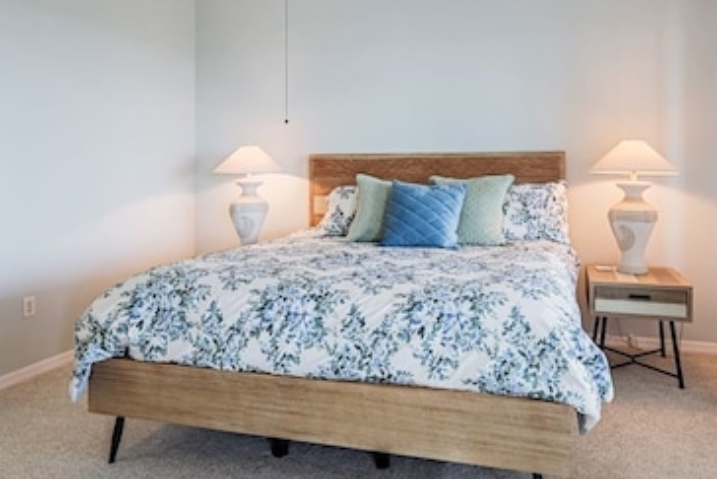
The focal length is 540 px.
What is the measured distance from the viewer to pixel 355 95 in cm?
409

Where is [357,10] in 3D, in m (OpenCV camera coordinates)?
(0.00, -1.76, 3.99)

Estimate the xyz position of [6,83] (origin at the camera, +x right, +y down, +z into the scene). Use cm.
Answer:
(-192, -88, 312)

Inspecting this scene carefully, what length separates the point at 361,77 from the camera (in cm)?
405

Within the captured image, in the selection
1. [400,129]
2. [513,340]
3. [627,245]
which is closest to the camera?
[513,340]

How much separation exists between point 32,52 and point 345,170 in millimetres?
2070

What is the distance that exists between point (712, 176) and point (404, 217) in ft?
6.75

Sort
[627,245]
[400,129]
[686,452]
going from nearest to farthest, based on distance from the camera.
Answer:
1. [686,452]
2. [627,245]
3. [400,129]

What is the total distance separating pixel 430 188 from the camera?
324cm

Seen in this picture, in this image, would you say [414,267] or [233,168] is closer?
[414,267]

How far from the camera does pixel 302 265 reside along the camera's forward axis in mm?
2518

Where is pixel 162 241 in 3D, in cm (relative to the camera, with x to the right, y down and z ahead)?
(-148, -2, 439)

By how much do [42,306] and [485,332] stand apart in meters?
2.82

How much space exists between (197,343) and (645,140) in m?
2.98

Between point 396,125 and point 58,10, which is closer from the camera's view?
point 58,10

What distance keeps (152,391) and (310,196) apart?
223 centimetres

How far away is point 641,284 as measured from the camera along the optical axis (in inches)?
113

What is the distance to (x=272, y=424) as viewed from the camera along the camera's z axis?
216cm

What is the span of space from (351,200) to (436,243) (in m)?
0.91

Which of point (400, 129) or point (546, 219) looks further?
point (400, 129)

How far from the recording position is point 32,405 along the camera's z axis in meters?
3.08

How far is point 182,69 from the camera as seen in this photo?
4.41 meters

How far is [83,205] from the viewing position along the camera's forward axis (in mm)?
3676
